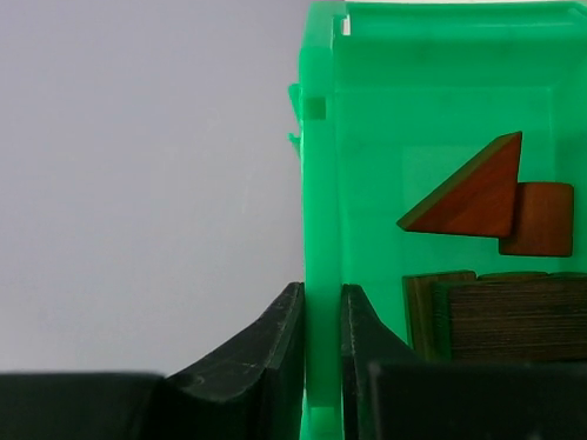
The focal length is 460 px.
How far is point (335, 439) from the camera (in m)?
0.126
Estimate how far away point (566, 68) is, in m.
0.190
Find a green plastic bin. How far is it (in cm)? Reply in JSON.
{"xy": [434, 72], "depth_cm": 19.5}
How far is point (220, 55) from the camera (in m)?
0.600
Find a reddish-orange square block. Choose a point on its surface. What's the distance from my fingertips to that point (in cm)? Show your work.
Where the fingertips would meet: at (320, 315), depth ≈ 14.8 cm
Reddish-orange square block: at (542, 218), depth ≈ 19.7 cm
Ahead = object depth - fingertip depth = 19.7 - 14.8 = 4.9 cm
Right of the fingertips ≈ 9.3 cm
Down from the fingertips ≈ -3.4 cm
Straight-line distance = √(ahead² + right² + down²) = √(4.9² + 9.3² + (-3.4)²) = 11.0 cm
